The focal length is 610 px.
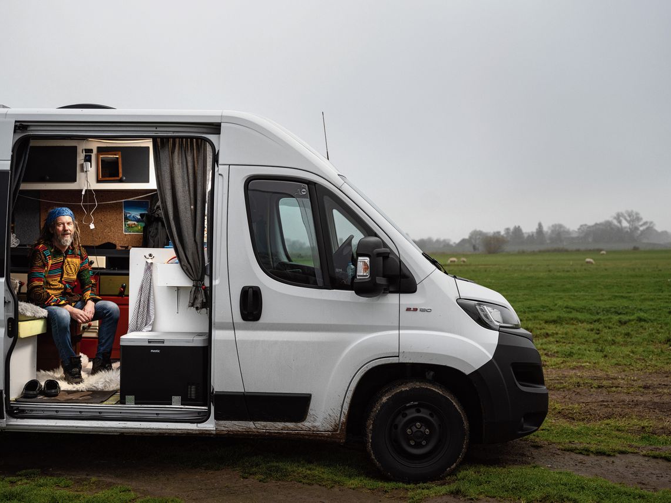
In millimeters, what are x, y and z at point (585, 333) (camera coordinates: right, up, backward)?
(5971, -1965, -14616)

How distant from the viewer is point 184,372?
4840mm

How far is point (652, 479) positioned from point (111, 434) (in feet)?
15.2

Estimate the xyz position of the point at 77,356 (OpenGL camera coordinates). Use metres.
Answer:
(-2.53, -1.03, -5.94)

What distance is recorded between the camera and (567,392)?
826 centimetres

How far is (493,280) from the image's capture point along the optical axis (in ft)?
131

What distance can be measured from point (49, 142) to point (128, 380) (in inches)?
169

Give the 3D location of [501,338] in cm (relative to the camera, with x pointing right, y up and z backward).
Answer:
(125, -65, -459)

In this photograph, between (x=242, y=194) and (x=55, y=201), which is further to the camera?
(x=55, y=201)

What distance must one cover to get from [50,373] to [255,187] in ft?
10.0

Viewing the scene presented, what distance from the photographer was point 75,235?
5994mm

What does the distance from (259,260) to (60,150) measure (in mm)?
4648

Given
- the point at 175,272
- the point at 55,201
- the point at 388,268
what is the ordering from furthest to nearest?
the point at 55,201 → the point at 175,272 → the point at 388,268

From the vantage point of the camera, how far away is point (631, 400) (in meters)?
7.79

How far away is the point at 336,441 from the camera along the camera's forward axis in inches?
181

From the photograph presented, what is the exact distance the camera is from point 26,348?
5.39m

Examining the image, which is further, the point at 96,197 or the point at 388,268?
the point at 96,197

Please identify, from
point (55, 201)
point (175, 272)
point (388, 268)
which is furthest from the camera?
point (55, 201)

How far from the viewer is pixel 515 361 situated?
4573 millimetres

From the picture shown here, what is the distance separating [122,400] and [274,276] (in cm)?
166

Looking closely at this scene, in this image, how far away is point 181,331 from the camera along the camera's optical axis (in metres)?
5.61

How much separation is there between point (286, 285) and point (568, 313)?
1578 cm

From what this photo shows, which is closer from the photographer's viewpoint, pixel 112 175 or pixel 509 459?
pixel 509 459
